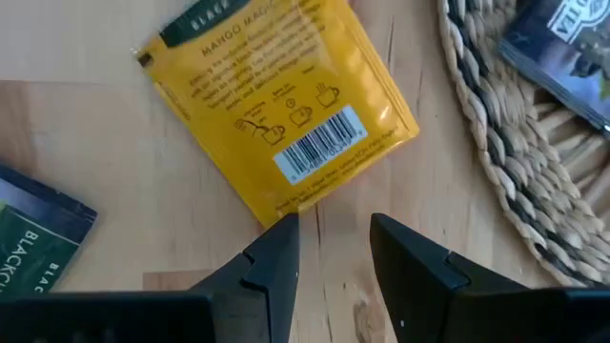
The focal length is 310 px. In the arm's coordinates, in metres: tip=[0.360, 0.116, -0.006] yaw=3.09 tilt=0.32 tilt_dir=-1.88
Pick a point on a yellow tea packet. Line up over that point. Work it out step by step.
Yellow tea packet: pixel (265, 68)
Where the gripper would land: (341, 225)
Offset right in the image ≈ -0.026 m
Offset up in the image ≈ 0.050 m
Image right, in the arm's axes = (cos(yaw), sin(yaw)) = (cos(3.09), sin(3.09)) = (-0.999, 0.052)
Image up, in the arm's axes = (-sin(yaw), cos(yaw)) = (-0.052, -0.999)
Move = offset right × image right + offset up × image up = -0.026 × (-0.999, 0.052) + 0.050 × (-0.052, -0.999) = (0.023, -0.051) m
New position = tip + move = (0.360, 0.116) + (0.023, -0.051) = (0.383, 0.065) m
Length of the move = √(0.023² + (-0.051)²) = 0.056 m
Already lined up (within 0.02 m)? 0.056 ≥ 0.02, so no
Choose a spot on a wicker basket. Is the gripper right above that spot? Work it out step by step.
Wicker basket: pixel (543, 151)
Where the gripper would land: (341, 225)
Offset right in the image ≈ 0.077 m
Offset up in the image ≈ 0.026 m
Image right, in the arm's axes = (cos(yaw), sin(yaw)) = (cos(3.09), sin(3.09)) = (-0.999, 0.052)
Image up, in the arm's axes = (-sin(yaw), cos(yaw)) = (-0.052, -0.999)
Move = offset right × image right + offset up × image up = 0.077 × (-0.999, 0.052) + 0.026 × (-0.052, -0.999) = (-0.078, -0.022) m
New position = tip + move = (0.360, 0.116) + (-0.078, -0.022) = (0.282, 0.094) m
Length of the move = √((-0.078)² + (-0.022)²) = 0.081 m
Lined up (within 0.02 m)? 0.081 ≥ 0.02, so no
